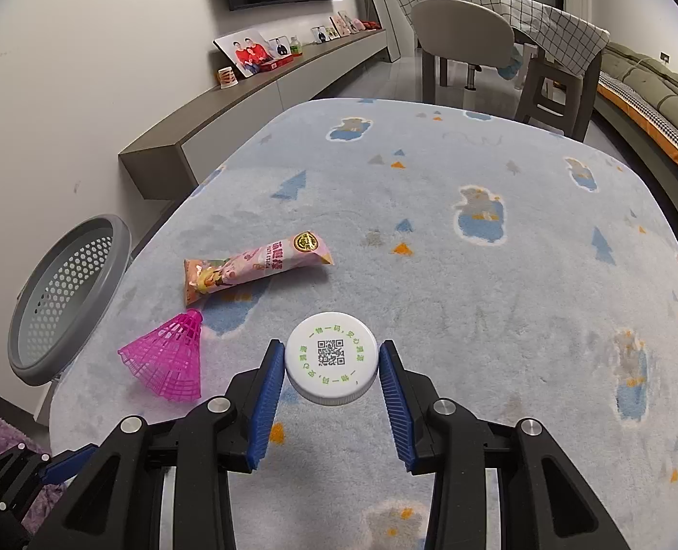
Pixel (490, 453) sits 6.1 cm from the camera.
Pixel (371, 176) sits 31.6 cm from the camera.
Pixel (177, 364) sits 17.5 cm from the camera.
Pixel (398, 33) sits 240.1 cm from the camera.
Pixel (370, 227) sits 26.5 cm from the camera.
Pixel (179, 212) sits 32.1 cm from the camera.
